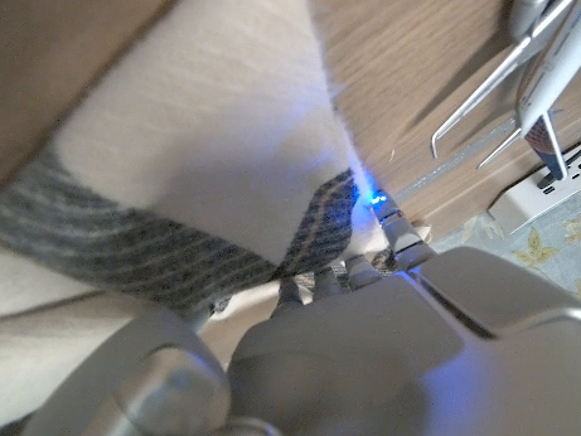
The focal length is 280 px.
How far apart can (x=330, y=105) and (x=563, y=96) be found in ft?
0.724

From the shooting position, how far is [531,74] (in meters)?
0.127

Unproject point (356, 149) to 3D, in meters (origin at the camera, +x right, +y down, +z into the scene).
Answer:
(0.031, -0.030, 0.133)

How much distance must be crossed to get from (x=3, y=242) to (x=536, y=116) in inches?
8.68

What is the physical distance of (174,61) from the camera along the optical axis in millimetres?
65

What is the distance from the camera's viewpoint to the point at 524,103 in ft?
0.460

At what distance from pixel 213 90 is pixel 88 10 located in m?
0.027

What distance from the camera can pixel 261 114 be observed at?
0.085m

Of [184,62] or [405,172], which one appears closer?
[184,62]

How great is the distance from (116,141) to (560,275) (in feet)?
1.716

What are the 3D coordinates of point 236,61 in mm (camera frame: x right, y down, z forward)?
(-13, -36, 71)

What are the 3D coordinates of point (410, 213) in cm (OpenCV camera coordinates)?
(11.2, -0.4, 26.0)

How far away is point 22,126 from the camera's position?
64 mm

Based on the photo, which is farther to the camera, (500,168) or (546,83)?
(500,168)

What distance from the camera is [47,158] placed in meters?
0.068

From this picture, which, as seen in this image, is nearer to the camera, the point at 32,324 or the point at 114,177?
the point at 114,177

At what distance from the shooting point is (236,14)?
0.064 metres

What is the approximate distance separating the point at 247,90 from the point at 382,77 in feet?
0.180

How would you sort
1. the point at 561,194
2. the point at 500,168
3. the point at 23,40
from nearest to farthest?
the point at 23,40, the point at 500,168, the point at 561,194

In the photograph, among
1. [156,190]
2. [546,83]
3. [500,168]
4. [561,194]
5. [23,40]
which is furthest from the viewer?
[561,194]

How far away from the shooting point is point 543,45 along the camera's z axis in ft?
0.378

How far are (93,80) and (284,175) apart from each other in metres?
0.062

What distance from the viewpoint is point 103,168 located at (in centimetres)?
7.2
